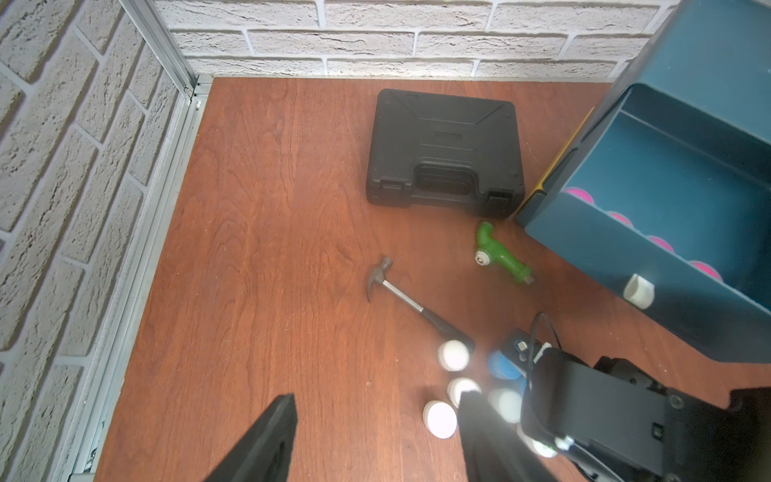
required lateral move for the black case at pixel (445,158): right
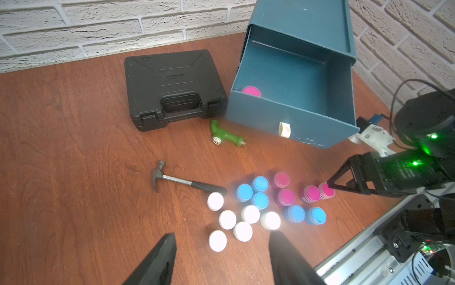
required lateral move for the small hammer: left
